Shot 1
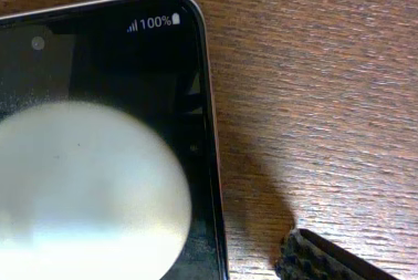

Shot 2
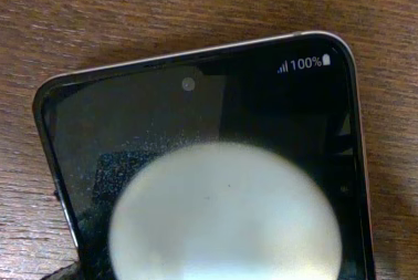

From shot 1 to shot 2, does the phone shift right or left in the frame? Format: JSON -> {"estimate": "right"}
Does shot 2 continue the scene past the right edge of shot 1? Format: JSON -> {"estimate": "no"}
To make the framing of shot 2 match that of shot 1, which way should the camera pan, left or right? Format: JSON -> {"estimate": "right"}
